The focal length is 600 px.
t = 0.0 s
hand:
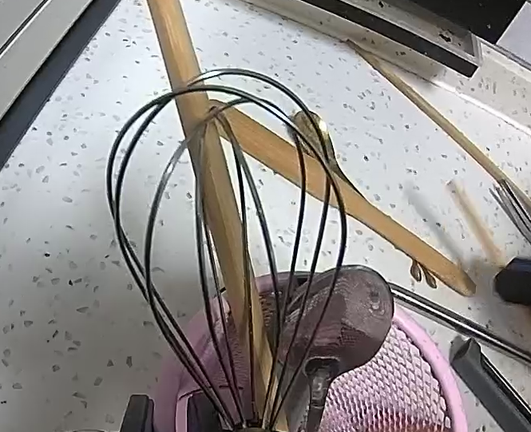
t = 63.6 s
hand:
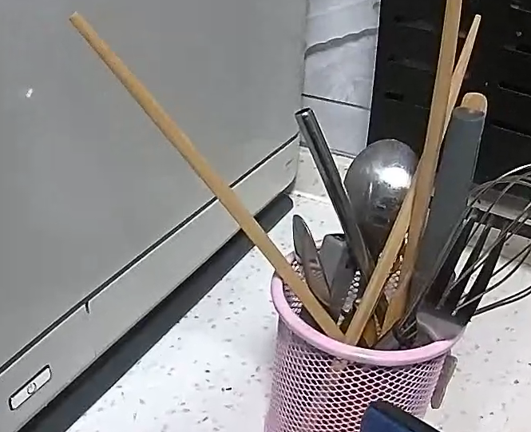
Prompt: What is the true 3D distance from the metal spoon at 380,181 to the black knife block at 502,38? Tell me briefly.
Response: 18.4 centimetres or so.

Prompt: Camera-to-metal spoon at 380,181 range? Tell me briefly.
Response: Somewhere near 27.0 centimetres.

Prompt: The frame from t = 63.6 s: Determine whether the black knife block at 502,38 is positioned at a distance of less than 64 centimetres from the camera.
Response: Yes

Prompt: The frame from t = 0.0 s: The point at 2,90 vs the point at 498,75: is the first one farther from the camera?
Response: No

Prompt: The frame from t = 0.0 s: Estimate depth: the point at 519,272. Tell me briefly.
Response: 28.1 centimetres.

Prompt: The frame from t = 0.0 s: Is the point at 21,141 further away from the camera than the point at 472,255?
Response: No

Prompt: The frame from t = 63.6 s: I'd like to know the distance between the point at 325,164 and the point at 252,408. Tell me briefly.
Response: Just about 14.8 centimetres.

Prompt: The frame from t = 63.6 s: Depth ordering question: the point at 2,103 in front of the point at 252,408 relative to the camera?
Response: Yes

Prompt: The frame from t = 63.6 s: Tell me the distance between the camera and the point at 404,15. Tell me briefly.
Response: It's 39.9 centimetres away.

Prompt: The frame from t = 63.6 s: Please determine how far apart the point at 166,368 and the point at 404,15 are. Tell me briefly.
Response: roughly 28.6 centimetres

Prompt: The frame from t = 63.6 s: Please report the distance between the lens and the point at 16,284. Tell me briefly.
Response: It's roughly 24.2 centimetres from the lens.

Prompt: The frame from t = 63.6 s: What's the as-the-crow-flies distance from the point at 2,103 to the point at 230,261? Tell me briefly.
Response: I'd say 25.7 centimetres.

